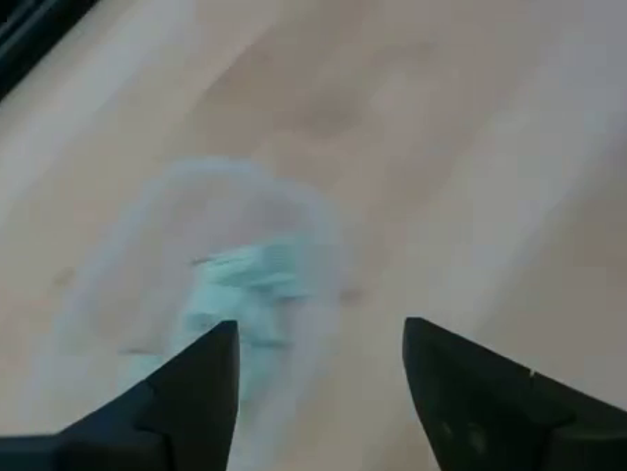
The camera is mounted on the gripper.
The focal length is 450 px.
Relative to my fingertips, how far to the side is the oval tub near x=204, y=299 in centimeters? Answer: left 4.5 centimetres
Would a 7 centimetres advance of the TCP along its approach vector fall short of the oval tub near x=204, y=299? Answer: yep
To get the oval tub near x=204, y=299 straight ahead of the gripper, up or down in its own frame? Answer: down
